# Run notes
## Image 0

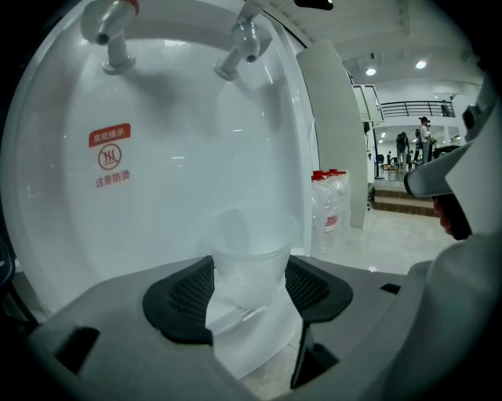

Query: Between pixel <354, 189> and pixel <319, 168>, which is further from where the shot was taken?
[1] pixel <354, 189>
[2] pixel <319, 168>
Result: 2
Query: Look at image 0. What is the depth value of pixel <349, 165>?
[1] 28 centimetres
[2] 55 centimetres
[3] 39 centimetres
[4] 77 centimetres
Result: 4
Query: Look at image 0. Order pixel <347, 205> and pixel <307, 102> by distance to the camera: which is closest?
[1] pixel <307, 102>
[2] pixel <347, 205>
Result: 2
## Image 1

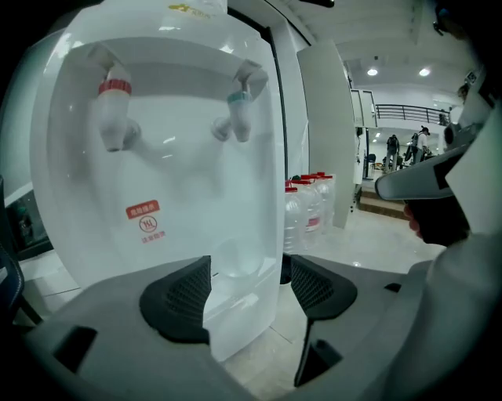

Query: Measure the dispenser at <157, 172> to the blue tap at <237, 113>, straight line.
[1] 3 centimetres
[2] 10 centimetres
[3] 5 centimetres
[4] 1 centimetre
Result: 2
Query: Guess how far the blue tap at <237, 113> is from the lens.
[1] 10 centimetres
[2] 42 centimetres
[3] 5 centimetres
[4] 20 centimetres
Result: 1
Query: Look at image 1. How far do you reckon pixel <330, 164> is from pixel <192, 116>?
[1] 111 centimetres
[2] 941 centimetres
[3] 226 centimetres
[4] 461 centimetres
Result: 1
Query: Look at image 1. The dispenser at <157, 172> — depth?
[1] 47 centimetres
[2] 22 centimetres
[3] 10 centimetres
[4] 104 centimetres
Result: 3
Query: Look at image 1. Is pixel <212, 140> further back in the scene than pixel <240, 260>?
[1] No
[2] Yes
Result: 1
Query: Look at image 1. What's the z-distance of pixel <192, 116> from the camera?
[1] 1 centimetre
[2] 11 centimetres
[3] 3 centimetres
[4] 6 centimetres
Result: 2
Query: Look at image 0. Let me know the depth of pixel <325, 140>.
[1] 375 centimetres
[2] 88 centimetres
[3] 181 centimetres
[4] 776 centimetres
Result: 2
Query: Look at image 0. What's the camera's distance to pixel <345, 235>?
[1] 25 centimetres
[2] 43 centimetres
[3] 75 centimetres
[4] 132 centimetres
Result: 3
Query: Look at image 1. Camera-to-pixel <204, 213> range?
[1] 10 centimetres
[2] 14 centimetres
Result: 2
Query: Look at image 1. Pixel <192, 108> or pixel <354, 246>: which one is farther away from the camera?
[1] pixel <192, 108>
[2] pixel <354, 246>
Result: 2
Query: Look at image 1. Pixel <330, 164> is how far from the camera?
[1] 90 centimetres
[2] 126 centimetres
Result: 1
